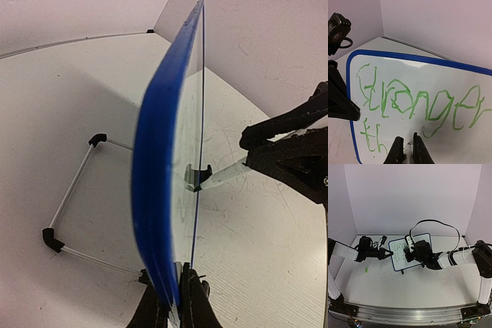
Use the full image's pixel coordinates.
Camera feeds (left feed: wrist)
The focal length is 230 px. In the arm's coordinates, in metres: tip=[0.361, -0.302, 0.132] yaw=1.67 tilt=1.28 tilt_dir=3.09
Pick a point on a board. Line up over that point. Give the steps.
Board: at (158, 171)
Spot straight below the gripper: (112, 310)
Error right in the picture ≈ -0.036 m (measured in the arm's xy plane; from this camera angle, the point appears right of the landing spot)
Error up in the picture ≈ -0.005 m (measured in the arm's xy plane; from this camera angle, the point appears above the landing spot)
Picture right, in the arm's axes = (cos(yaw), sin(yaw)) = (cos(1.67), sin(1.67)) = (-0.099, 0.995)
Picture up, in the arm's axes = (-sin(yaw), cos(yaw)) = (-0.995, -0.099)
Move = error right × picture right + error up × picture up = -0.036 × (-0.099, 0.995) + (-0.005) × (-0.995, -0.099) = (0.009, -0.035) m
Goal = tip + move = (0.361, -0.302) + (0.009, -0.035) = (0.370, -0.337) m
Length of the move = √(0.009² + (-0.035)²) = 0.036 m
Lined up already (within 0.02 m)? 0.036 ≥ 0.02, so no
